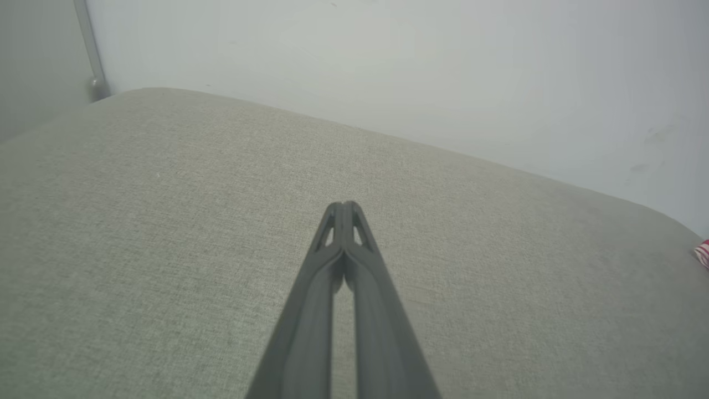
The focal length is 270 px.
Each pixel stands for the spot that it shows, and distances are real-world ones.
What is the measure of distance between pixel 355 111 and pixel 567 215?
481 millimetres

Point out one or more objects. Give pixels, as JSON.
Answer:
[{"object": "garment", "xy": [703, 254]}]

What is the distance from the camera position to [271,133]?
0.380 metres

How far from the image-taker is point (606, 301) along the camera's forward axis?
263 millimetres

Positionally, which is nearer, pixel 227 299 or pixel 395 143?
pixel 227 299

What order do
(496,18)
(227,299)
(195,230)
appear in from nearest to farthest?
1. (227,299)
2. (195,230)
3. (496,18)

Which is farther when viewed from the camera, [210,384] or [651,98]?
[651,98]

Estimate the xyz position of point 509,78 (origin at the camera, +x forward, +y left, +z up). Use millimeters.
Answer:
(598, -344, 248)

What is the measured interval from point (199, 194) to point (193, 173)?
34mm

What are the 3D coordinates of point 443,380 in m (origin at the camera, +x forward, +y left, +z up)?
(0.179, -0.060, -0.129)

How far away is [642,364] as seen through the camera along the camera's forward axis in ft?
0.718

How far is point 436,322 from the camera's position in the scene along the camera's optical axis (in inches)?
8.19

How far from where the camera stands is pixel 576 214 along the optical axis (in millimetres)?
390

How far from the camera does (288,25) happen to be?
57.8 cm

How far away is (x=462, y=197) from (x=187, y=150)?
0.334m

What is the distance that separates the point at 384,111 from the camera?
66.7 centimetres

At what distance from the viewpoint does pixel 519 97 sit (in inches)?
24.33

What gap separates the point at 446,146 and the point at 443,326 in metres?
0.569
